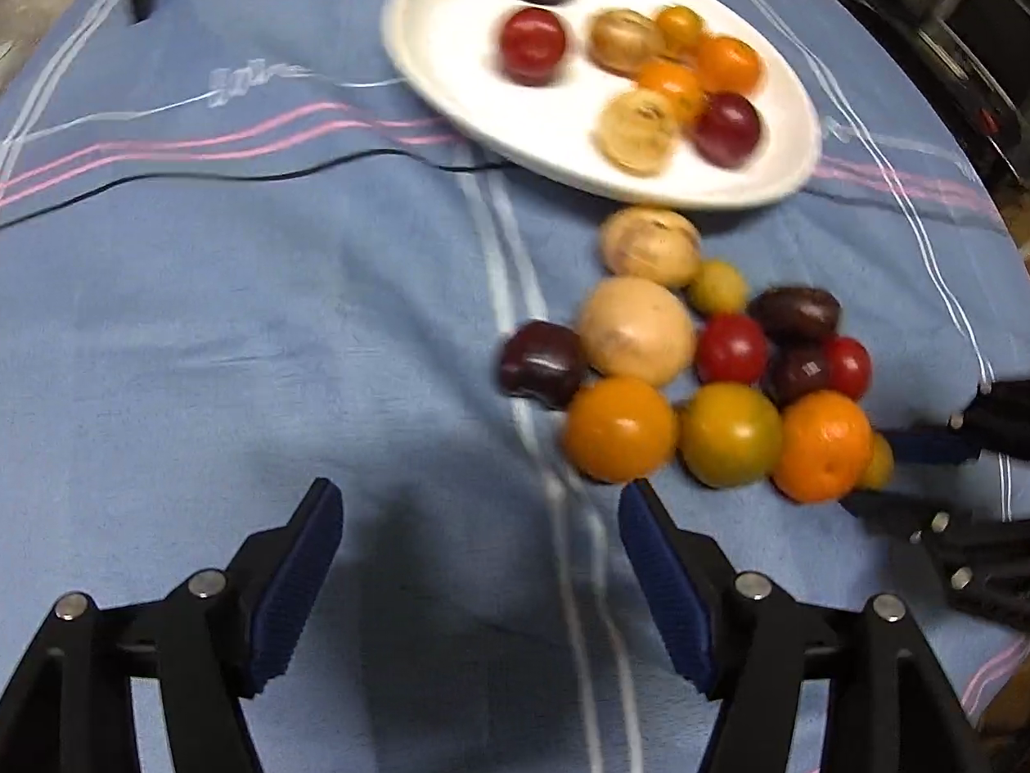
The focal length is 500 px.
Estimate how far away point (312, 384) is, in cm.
17.5
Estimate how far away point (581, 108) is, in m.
0.240
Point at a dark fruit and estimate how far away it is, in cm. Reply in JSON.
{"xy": [544, 364], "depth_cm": 16.9}
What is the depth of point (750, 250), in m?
0.219
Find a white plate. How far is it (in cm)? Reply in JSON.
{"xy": [439, 20], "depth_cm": 24.7}
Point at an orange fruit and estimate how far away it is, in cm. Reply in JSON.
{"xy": [826, 457], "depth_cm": 15.0}
